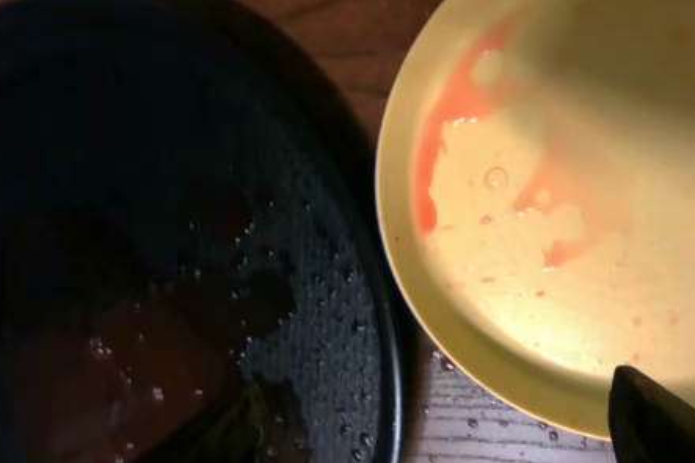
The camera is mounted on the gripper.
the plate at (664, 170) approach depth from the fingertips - 4.3 in
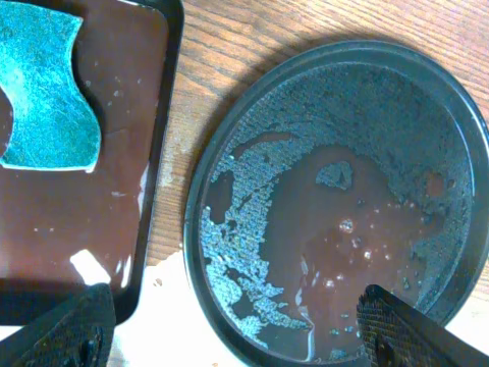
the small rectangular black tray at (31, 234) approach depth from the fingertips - 6.2 in
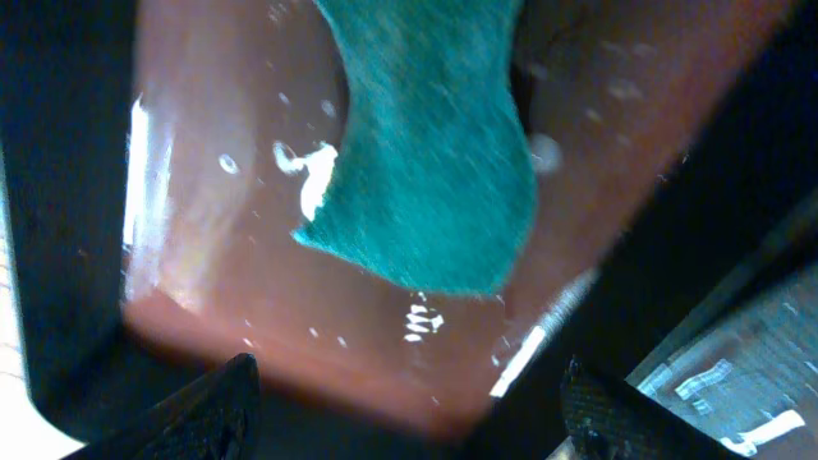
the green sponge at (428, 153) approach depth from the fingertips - 1.4 in
